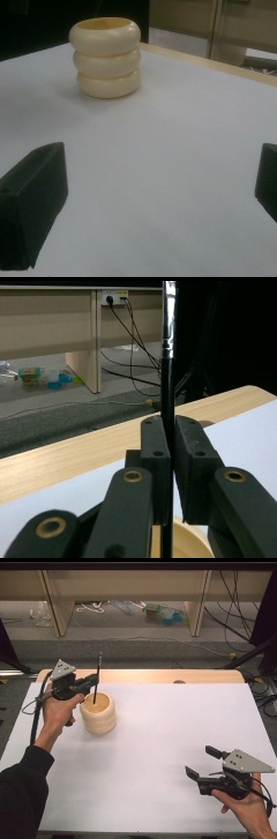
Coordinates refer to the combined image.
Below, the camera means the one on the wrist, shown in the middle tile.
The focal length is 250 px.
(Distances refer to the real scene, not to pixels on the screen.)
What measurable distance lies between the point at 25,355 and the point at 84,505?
4.464 ft

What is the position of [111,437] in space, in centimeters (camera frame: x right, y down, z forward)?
(-4.5, 3.0, 41.8)

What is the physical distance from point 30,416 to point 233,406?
1.328 m

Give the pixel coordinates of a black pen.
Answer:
[166,414]

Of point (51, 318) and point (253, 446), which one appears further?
point (51, 318)

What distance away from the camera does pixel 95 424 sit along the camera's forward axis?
1.539 metres

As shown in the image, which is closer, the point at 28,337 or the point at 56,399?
the point at 28,337

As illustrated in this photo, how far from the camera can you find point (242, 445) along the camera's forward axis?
1.289 ft

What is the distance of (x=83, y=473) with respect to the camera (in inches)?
13.78

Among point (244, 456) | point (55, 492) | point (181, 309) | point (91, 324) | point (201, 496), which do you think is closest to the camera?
point (201, 496)

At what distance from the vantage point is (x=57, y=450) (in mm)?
384

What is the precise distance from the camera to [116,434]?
0.425 metres

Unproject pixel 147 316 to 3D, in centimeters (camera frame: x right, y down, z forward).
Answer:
(5.8, -68.4, 165.5)

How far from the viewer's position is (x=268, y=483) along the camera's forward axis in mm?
332

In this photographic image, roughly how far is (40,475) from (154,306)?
1.554 meters

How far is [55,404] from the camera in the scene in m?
1.663

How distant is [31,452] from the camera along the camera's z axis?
1.235 ft

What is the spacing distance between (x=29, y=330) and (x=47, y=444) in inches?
24.47
